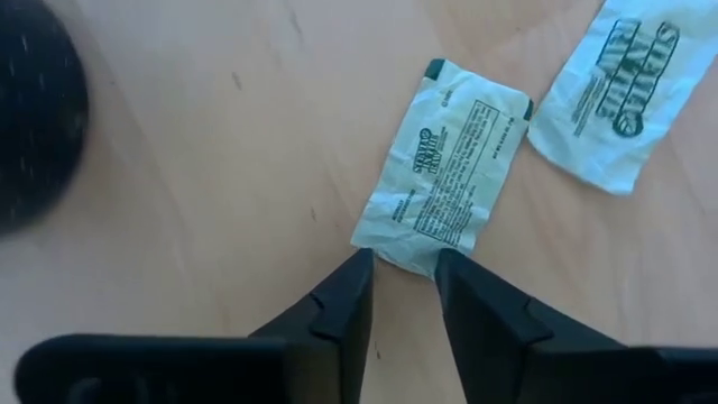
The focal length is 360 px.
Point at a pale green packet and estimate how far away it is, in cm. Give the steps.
Pixel: (427, 211)
Opposite edges: (402, 268), (485, 78)
Apparent size = √((485 − 402)² + (268 − 78)²) = 207 px
True size ≈ 5.6 cm
Depth = focal length × true size / apparent size = 360 × 5.6 / 207 = 9.7 cm
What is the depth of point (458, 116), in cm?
9.7
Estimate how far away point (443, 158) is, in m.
0.098
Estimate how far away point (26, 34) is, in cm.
9.3
